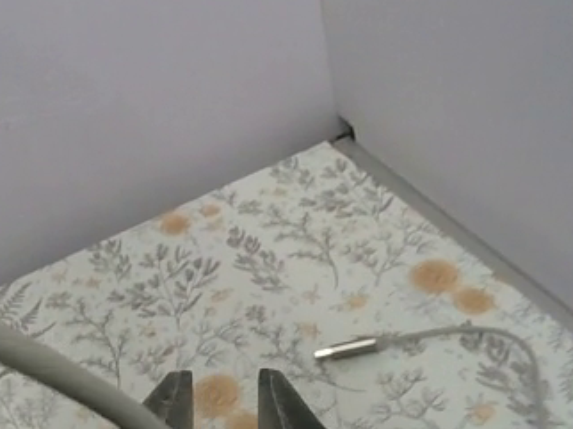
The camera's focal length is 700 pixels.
- the point at 303,109 to the point at 264,22 straight line (m): 0.109
- the point at 72,161 to the point at 552,173 straight line (m): 0.425
- the point at 335,303 to the point at 250,275 straight line (m): 0.086
- estimated depth of the point at 552,173 (m): 0.519
- depth separation the point at 335,303 to the point at 216,148 (m): 0.178
